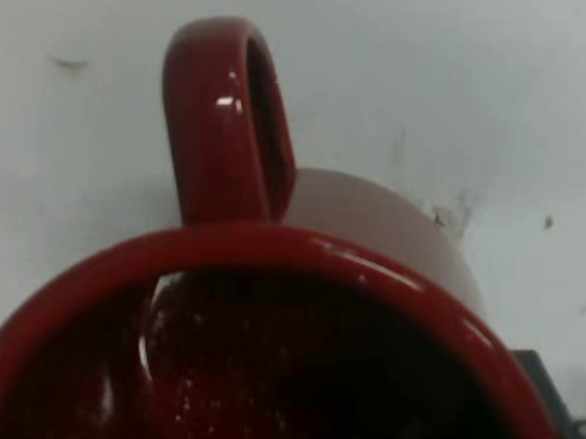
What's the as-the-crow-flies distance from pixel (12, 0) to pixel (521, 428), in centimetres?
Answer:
~21.5 cm
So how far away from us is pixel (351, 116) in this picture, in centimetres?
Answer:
~27.2 cm
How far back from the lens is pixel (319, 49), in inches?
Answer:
~10.7 in
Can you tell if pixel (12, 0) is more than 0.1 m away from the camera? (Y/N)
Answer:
Y
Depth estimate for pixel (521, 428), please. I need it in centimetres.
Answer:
~12.9 cm
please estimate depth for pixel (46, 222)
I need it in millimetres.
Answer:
~292 mm
